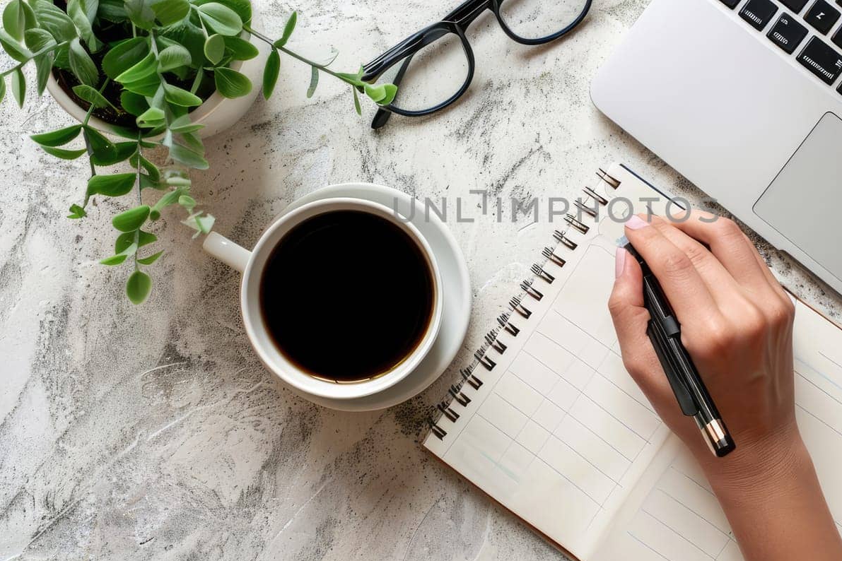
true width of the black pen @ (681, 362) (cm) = 1.4
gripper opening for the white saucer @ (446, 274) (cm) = 10.5
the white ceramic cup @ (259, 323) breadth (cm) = 10.0
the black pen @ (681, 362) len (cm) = 12.2
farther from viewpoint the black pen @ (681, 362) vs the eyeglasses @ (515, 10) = eyeglasses
